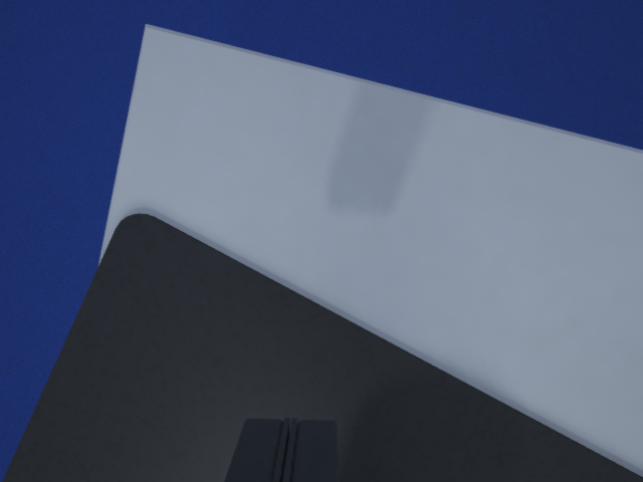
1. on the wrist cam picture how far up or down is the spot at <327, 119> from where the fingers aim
3.9 in up in the wrist view.
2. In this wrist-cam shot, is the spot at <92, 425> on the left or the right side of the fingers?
Going by the photo, left.
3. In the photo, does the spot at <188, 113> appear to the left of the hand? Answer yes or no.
Yes.
